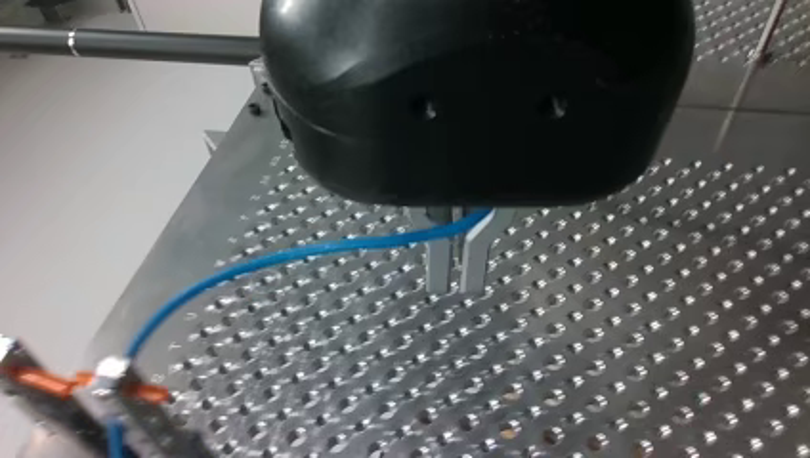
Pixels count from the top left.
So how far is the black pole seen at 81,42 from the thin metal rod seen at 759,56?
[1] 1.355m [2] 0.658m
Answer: 2
